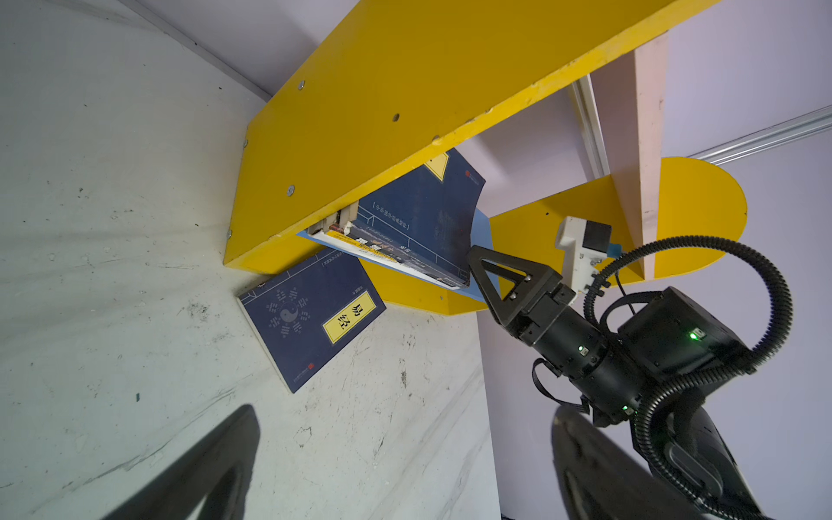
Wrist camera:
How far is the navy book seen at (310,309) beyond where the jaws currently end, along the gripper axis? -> Close to 27.1cm.
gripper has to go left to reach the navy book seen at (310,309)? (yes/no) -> yes
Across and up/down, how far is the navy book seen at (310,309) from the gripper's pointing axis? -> Move 13.1cm left and 15.5cm down.
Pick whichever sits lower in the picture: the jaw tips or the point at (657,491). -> In the picture, the point at (657,491) appears lower than the jaw tips.
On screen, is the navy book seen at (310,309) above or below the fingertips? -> The navy book seen at (310,309) appears above the fingertips in the picture.
